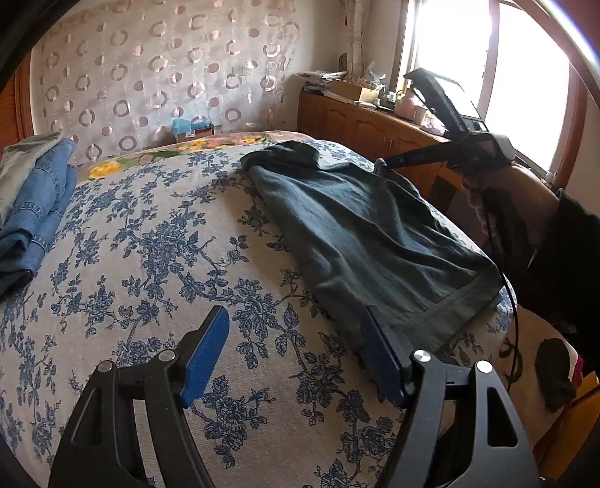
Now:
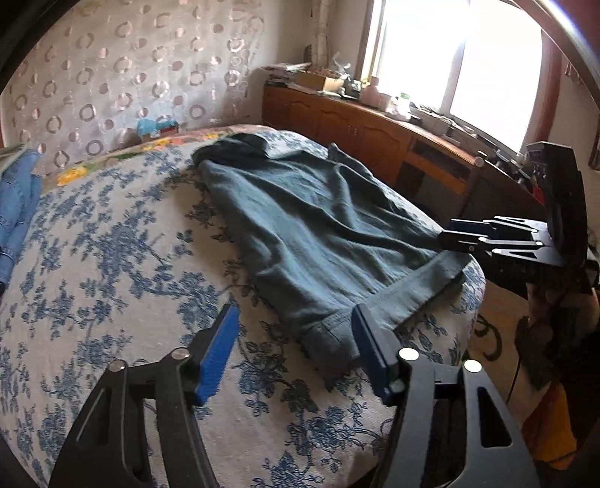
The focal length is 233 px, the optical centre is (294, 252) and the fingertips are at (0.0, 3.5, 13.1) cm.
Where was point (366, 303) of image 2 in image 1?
[418, 319]
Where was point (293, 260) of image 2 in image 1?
[352, 274]
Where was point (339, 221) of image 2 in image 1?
[391, 237]
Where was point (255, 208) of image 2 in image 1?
[312, 219]
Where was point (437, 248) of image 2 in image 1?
[477, 269]
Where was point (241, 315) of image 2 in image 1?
[300, 326]
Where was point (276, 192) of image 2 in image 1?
[330, 203]
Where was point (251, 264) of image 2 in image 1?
[310, 275]
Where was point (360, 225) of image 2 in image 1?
[408, 242]
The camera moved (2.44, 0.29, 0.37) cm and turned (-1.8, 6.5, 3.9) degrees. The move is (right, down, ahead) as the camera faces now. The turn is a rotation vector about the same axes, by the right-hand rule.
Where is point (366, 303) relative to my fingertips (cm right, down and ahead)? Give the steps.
In image 1: (418, 319)
Lens distortion: too large to triangulate
Depth by eye: about 14.5 cm
Right of the camera: about 4.8 cm
Down from the camera: about 3.3 cm
From the fingertips = (right, down, depth) - fingertips = (4.8, 3.3, 14.5) - (0.0, 3.5, 13.1) = (4.8, -0.2, 1.4) cm
Between the fingers? maybe
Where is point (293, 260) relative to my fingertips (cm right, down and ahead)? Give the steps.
In image 1: (352, 274)
Lens distortion: small
Corrected for the turn = (352, 274) rotated by (1.8, -6.5, -3.9) degrees = (326, 263)
Disparity in x = 326 - 293 = 33 px
Pixels from centre = 326 - 294 = 32 px
Depth = (focal length * move right - pixels from centre * move ahead) / disparity = (233 * 2.44 - 32 * 0.37) / 33 = (568.52 - 11.84) / 33 = 556.68 / 33 = 16.9 cm
Right of the camera = (x - centre x) * depth / focal length = (293 - 294) * 16.9 / 233 = -0.1 cm
Down from the camera = (y - centre y) * depth / focal length = (260 - 252) * 16.9 / 233 = 0.6 cm
From the fingertips = (right, down, depth) - fingertips = (-0.1, 0.6, 16.9) - (0.0, 3.5, 13.1) = (-0.1, -2.9, 3.8) cm
Between the fingers? no
